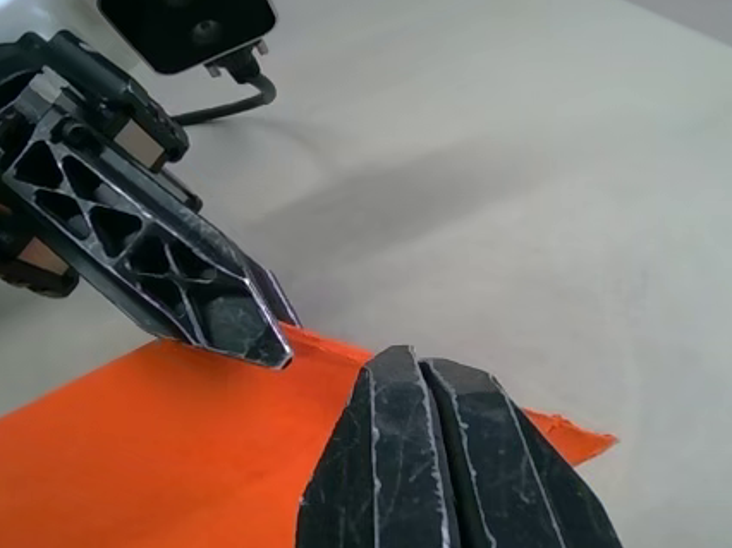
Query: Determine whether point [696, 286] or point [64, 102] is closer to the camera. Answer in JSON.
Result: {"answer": "point [64, 102]"}
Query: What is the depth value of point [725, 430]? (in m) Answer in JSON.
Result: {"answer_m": 0.154}
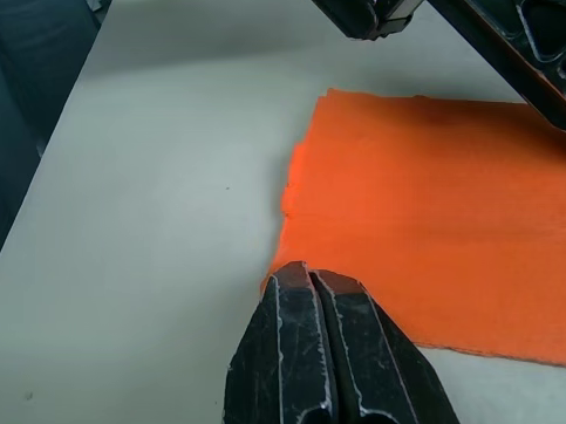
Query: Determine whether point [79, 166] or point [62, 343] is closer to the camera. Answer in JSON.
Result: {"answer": "point [62, 343]"}
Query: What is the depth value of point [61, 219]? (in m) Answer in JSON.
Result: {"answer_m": 0.130}
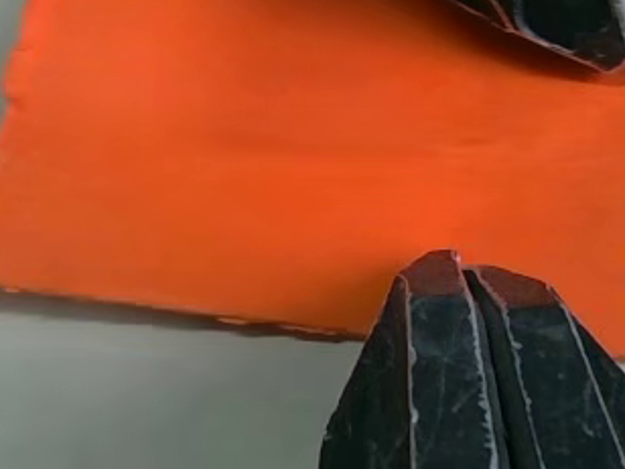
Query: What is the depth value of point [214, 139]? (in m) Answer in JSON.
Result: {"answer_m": 0.114}
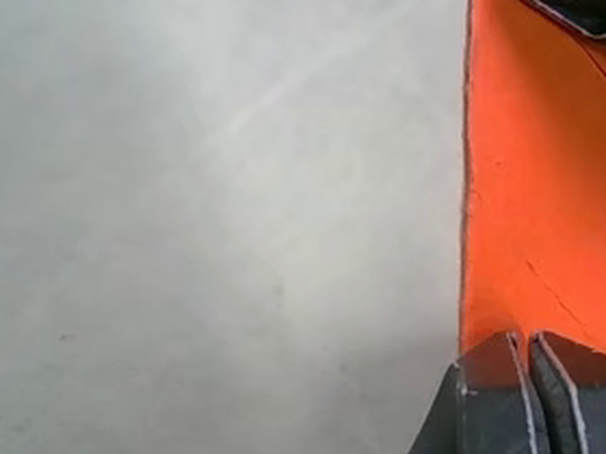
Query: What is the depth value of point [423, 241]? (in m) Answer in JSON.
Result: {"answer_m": 0.108}
